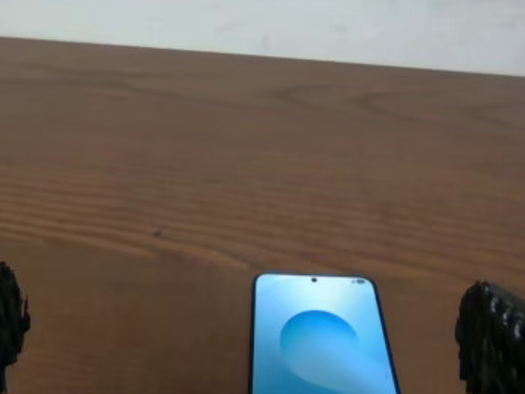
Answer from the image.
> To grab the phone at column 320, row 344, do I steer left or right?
right
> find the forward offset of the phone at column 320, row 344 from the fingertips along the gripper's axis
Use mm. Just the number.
117
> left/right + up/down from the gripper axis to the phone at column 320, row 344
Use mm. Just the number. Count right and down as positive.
(43, 145)
